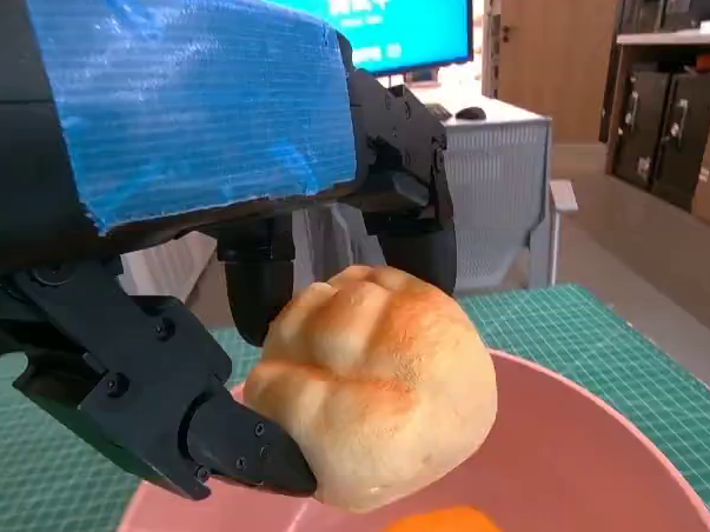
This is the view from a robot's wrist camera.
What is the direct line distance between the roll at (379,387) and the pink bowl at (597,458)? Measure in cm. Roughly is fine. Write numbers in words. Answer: twelve centimetres
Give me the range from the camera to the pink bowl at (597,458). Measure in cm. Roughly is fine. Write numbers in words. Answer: eighteen centimetres
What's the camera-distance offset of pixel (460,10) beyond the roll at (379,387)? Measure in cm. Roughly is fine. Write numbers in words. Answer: one hundred five centimetres
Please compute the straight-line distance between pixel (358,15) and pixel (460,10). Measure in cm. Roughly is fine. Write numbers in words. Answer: twenty-seven centimetres
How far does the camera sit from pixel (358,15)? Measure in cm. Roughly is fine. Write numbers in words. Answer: one hundred eleven centimetres
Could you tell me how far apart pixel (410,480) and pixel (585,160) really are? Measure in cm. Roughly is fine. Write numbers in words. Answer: three hundred seventy-eight centimetres
